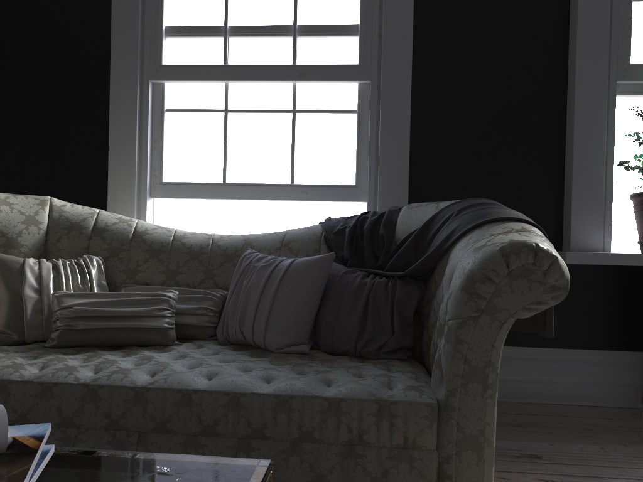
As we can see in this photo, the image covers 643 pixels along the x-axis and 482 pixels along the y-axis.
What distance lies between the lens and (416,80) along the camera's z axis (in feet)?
11.2

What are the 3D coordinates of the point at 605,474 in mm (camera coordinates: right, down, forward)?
(1166, 916, 2289)

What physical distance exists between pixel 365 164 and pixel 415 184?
34 cm

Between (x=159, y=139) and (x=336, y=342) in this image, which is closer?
(x=336, y=342)

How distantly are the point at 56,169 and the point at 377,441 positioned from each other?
9.42ft

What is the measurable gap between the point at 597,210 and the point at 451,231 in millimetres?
1466

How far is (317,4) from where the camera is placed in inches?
133

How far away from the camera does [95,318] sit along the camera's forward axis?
2.36 metres

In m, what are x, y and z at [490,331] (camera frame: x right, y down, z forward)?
(0.53, 0.25, 1.74)

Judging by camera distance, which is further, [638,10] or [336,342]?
[638,10]

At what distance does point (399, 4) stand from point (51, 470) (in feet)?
10.3

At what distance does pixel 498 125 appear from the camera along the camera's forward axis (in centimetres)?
337

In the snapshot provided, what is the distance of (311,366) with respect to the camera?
2.11 m

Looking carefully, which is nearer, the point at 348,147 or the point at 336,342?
the point at 336,342

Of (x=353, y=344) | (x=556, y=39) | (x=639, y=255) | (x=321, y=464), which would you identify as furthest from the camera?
(x=556, y=39)

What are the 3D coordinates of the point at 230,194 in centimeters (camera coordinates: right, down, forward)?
(-56, -36, 346)

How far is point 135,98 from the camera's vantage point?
3.42m

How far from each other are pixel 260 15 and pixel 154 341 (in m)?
2.12

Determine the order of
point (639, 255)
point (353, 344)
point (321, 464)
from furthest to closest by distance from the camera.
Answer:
1. point (639, 255)
2. point (353, 344)
3. point (321, 464)

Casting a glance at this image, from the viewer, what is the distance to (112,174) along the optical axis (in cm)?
344

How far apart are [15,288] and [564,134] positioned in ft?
10.1

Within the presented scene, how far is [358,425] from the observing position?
1797mm

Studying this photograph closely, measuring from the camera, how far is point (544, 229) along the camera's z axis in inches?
132
